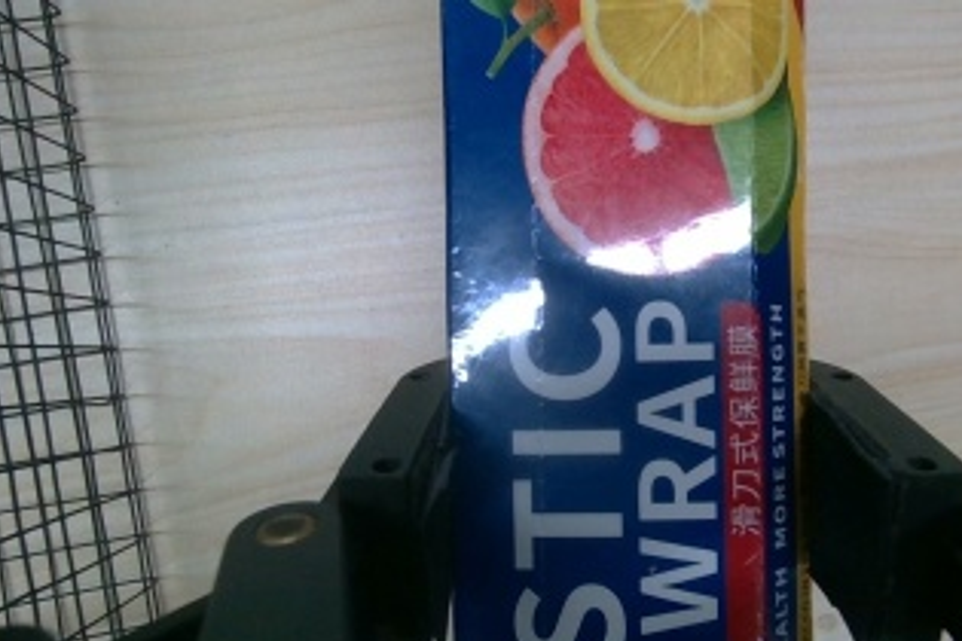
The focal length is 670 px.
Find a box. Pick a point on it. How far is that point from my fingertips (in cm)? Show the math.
Where the fingertips would meet: pixel (618, 410), depth ≈ 11.4 cm
Box: pixel (627, 99), depth ≈ 7.3 cm
Ahead = object depth − fingertip depth = 7.3 − 11.4 = -4.1 cm
Right of the fingertips ≈ -0.2 cm
Down from the fingertips ≈ -3.7 cm
Total distance = √(ahead² + right² + down²) = √((-4.1)² + (-0.2)² + (-3.7)²) = 5.5 cm
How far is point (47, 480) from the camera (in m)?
0.184
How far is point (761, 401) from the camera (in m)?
0.072
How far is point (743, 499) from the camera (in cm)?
7.2
